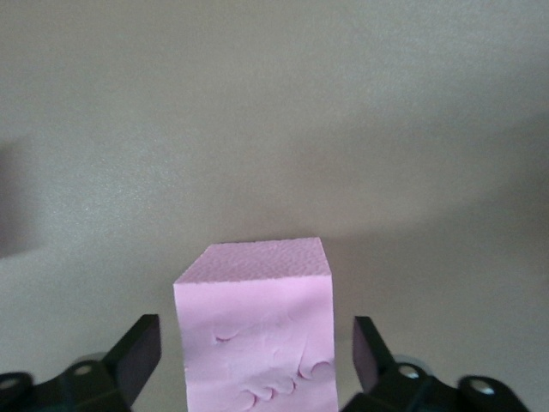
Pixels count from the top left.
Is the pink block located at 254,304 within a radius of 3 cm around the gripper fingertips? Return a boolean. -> False
